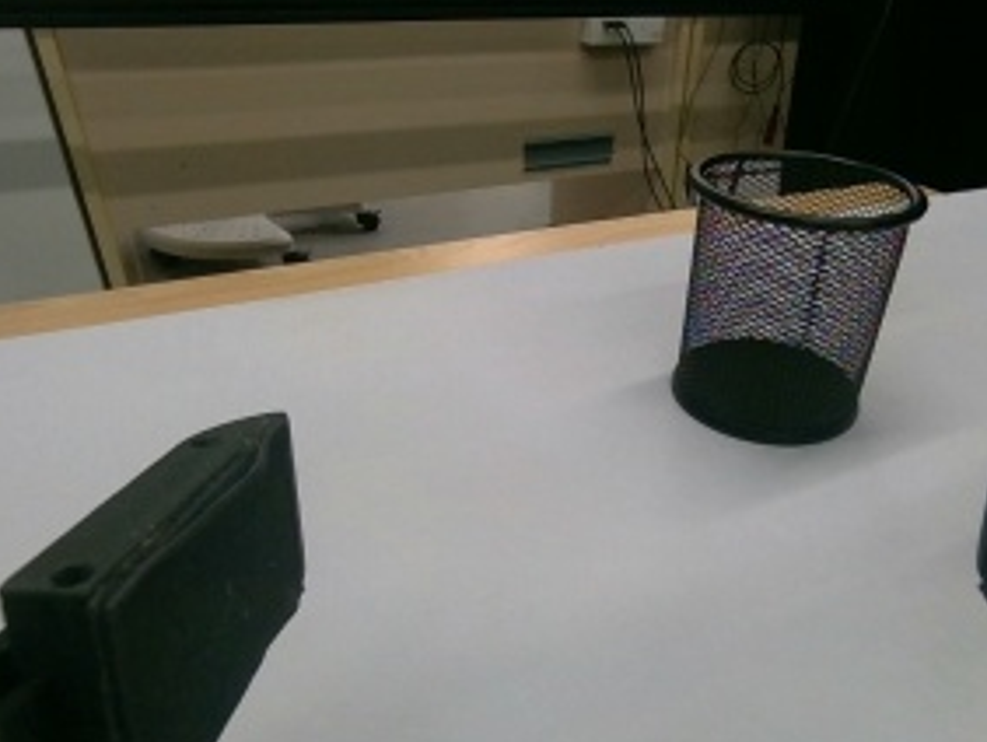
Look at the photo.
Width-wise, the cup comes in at 7.4 cm.
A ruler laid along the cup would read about 12.5 cm.
